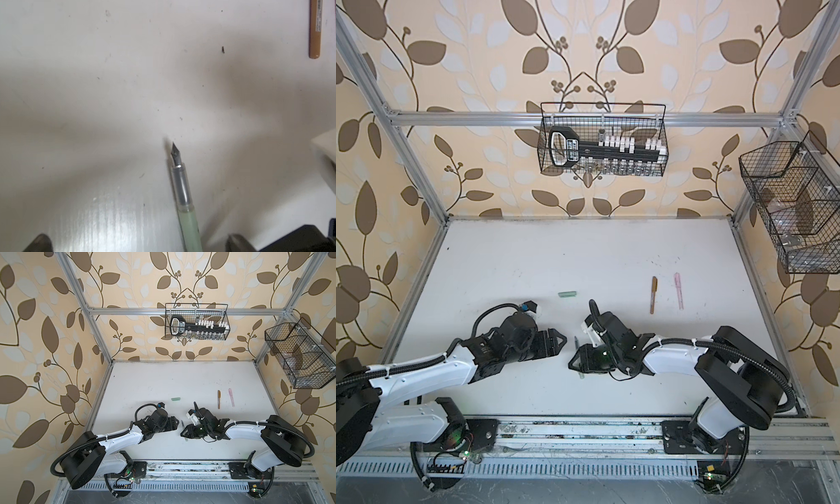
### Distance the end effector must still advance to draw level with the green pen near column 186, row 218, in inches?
2.1 in.

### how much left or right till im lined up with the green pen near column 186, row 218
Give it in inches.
1.3 in right.

